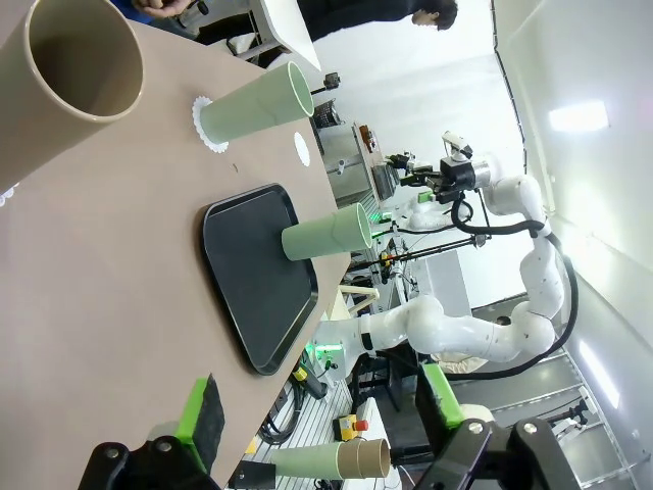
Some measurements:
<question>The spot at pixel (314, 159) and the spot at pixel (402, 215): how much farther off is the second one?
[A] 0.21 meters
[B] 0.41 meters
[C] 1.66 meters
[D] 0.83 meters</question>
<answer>C</answer>
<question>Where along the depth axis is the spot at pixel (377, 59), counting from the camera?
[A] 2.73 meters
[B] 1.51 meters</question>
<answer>A</answer>
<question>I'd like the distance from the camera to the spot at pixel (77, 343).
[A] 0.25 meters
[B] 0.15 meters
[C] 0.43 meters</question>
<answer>A</answer>
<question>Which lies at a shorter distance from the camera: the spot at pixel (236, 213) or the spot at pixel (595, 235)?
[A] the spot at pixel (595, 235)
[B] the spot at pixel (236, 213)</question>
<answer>B</answer>
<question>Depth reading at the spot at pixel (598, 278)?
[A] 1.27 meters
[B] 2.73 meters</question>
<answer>B</answer>
